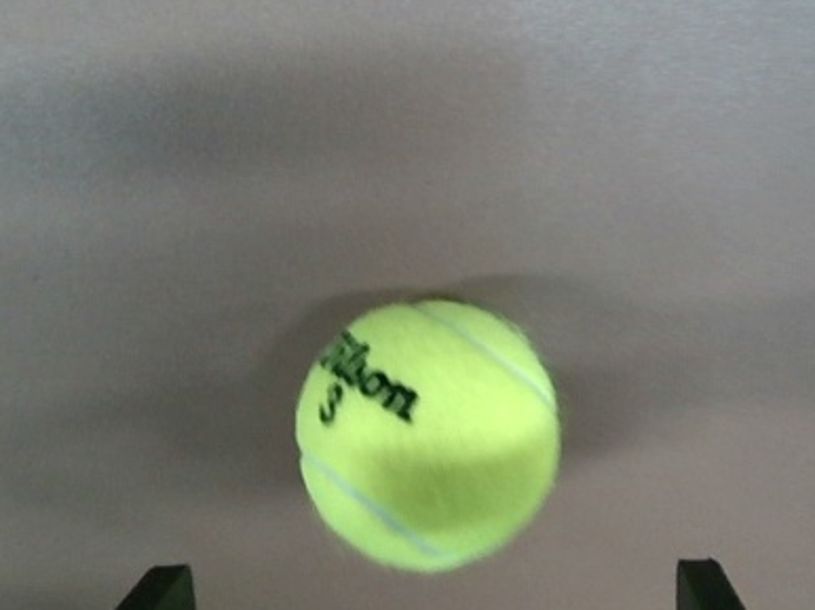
Q: Quick sanity check: is the yellow-green tennis ball closer than 0.75 inches to the end effector tips?
A: no
